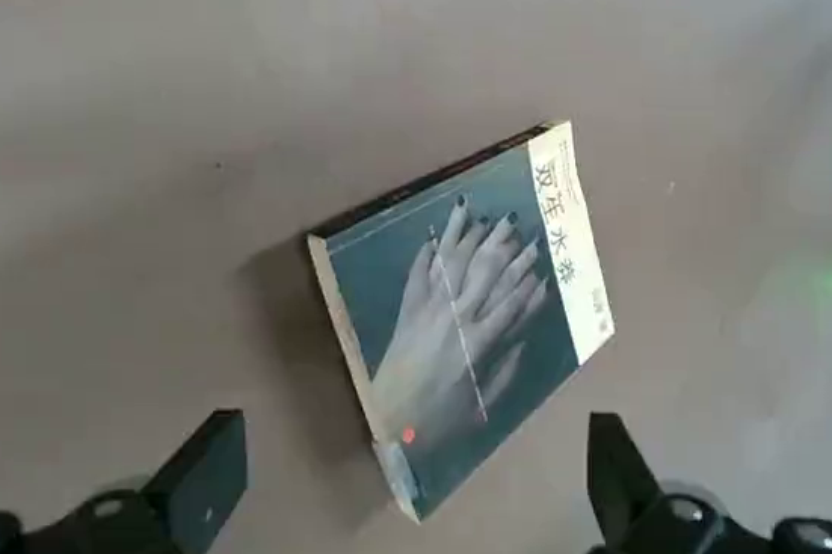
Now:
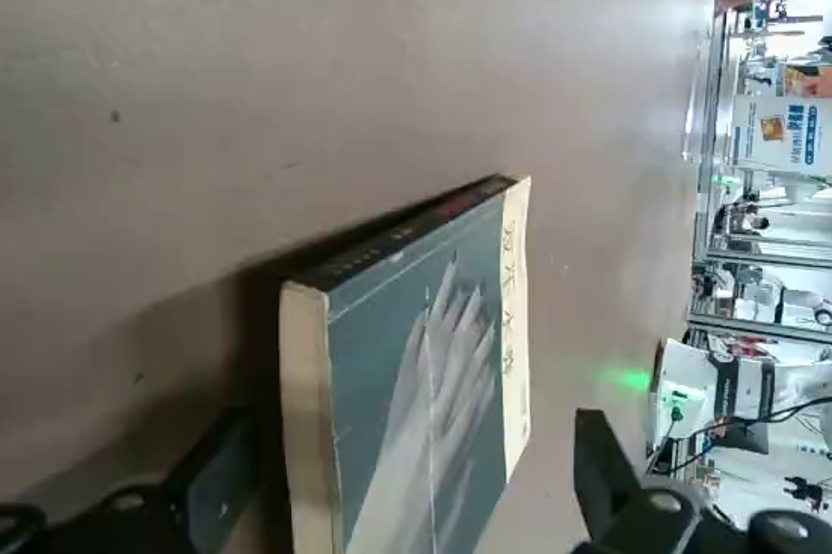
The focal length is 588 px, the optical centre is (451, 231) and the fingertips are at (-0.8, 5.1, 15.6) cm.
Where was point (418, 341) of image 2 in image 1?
[428, 261]
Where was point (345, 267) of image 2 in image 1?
[336, 226]
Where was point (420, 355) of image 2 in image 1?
[432, 270]
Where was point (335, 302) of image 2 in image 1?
[331, 244]
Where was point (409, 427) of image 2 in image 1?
[428, 315]
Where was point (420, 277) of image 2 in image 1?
[421, 219]
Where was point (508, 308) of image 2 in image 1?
[556, 230]
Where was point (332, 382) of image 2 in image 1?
[340, 288]
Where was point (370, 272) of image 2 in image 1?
[359, 226]
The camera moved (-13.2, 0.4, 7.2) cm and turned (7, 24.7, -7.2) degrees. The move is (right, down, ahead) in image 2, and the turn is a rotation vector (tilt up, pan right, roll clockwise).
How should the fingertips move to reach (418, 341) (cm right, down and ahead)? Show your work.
Same point in image 1: (428, 261)
Lens distortion: small
Without the rotation = (428, 261) rotated by (-7, -24.7, 7.2) degrees = (141, 322)
Disparity in x = 141 - 418 = -277 px
Pixels from centre = 141 - 451 = -310 px
Depth = (focal length * move right - pixels from centre * move ahead) / disparity = (588 * (-13.2) - (-310) * 7.2) / (-277) = (-7761.6 - (-2232)) / (-277) = -5529.6 / (-277) = 20.0 cm
Right of the camera = (x - centre x) * depth / focal length = (418 - 451) * 20.0 / 588 = -1.1 cm
Down from the camera = (y - centre y) * depth / focal length = (341 - 231) * 20.0 / 588 = 3.7 cm
Offset = (right, down, depth) - fingertips = (-1.1, 3.7, 20.0) - (-0.8, 5.1, 15.6) = (-0.3, -1.4, 4.4) cm
If I closed now, would that point be between the fingertips? no
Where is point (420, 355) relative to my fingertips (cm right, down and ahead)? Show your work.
Same point in image 1: (432, 270)
Lens distortion: small
Without the rotation = (432, 270) rotated by (-7, -24.7, 7.2) degrees = (144, 333)
Disparity in x = 144 - 420 = -276 px
Pixels from centre = 144 - 451 = -307 px
Depth = (focal length * move right - pixels from centre * move ahead) / disparity = (588 * (-13.2) - (-307) * 7.2) / (-276) = (-7761.6 - (-2210.4)) / (-276) = -5551.2 / (-276) = 20.1 cm
Right of the camera = (x - centre x) * depth / focal length = (420 - 451) * 20.1 / 588 = -1.1 cm
Down from the camera = (y - centre y) * depth / focal length = (355 - 231) * 20.1 / 588 = 4.2 cm
Offset = (right, down, depth) - fingertips = (-1.1, 4.2, 20.1) - (-0.8, 5.1, 15.6) = (-0.3, -0.9, 4.5) cm
If I closed now, would that point be between the fingertips? no
